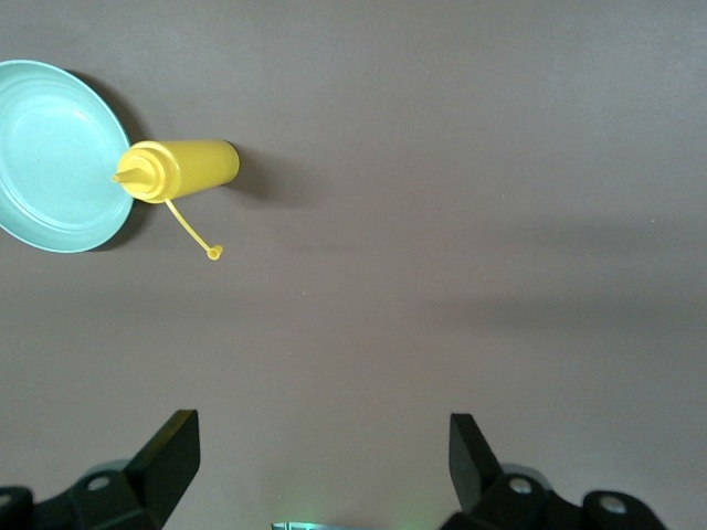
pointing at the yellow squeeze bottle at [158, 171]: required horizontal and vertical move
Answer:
Left 13.5 centimetres; up 11.2 centimetres.
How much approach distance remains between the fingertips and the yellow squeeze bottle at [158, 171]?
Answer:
16.9 centimetres.
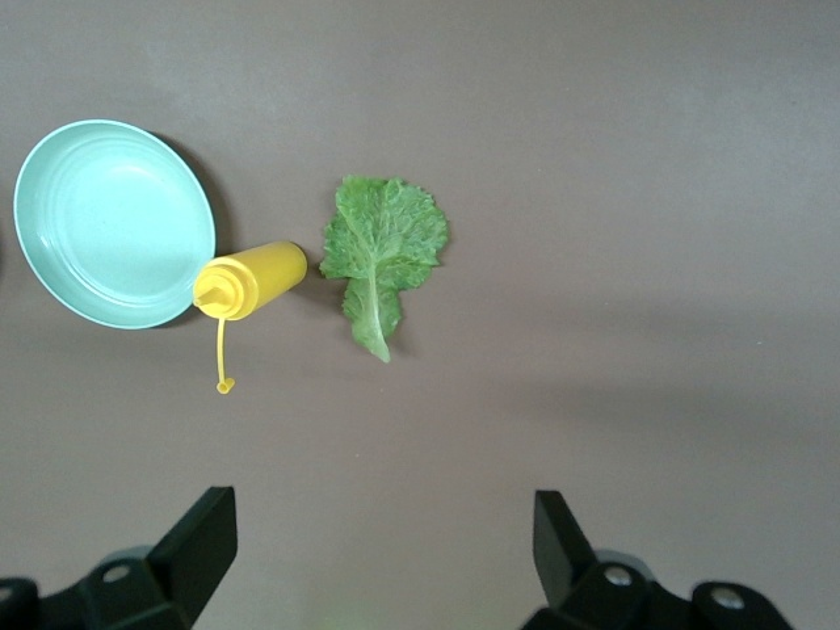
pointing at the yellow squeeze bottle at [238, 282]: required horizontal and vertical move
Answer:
Left 11.9 centimetres; up 6.1 centimetres.
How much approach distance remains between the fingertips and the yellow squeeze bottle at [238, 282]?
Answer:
20.7 centimetres.
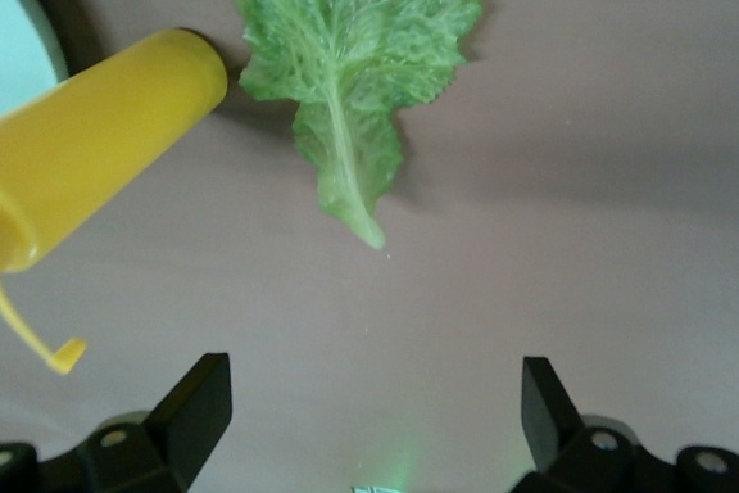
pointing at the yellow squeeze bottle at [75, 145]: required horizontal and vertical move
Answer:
Left 11.3 centimetres; up 7.2 centimetres.
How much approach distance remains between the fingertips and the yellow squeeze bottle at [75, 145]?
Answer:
2.7 centimetres.
